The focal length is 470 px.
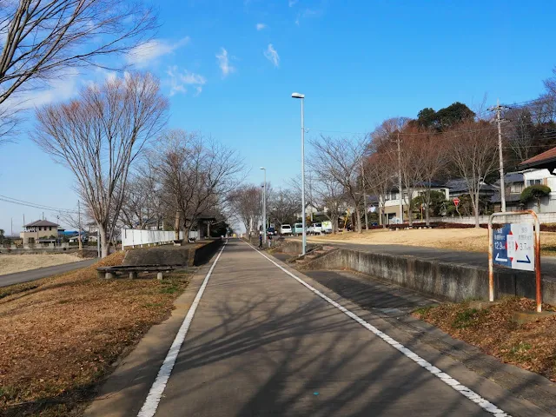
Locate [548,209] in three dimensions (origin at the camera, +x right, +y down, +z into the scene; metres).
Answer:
(27.38, 0.13, 47.25)

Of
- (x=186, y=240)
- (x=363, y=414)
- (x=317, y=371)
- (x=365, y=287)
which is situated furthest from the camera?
(x=186, y=240)

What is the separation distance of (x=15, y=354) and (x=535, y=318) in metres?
7.66

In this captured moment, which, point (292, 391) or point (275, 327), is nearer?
point (292, 391)

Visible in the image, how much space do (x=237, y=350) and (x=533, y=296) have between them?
5132mm

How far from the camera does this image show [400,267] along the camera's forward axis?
14.0 meters

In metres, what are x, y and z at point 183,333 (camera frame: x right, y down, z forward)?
(-1.66, 2.19, 8.20)

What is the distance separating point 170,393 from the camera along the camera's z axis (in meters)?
5.05

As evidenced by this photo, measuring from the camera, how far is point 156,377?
5641mm

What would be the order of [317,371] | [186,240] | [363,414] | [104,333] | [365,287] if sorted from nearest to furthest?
[363,414]
[317,371]
[104,333]
[365,287]
[186,240]

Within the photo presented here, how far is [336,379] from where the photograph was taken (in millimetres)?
5543

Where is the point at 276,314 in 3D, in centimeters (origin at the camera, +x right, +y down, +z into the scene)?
(-3, 225, 987)

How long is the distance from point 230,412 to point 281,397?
0.64 m

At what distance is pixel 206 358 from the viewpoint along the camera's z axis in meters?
6.50

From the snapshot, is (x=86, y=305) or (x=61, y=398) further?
(x=86, y=305)

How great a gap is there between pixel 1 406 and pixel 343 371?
148 inches

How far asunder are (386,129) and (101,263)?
1619 inches

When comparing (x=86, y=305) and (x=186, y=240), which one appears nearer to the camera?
(x=86, y=305)

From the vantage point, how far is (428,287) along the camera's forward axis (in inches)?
473

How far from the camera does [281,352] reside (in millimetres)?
6816

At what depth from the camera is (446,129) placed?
2259 inches

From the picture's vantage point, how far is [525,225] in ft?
25.7

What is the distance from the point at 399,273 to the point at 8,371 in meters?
10.9
